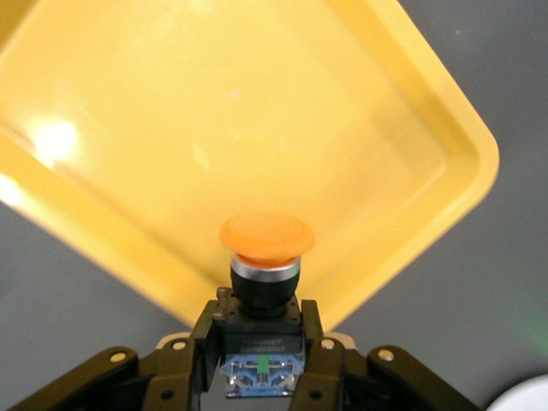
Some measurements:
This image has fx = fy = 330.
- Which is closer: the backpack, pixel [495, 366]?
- not in frame
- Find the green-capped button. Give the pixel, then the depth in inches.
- not found
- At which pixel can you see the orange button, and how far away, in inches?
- [266, 257], 4.9 inches
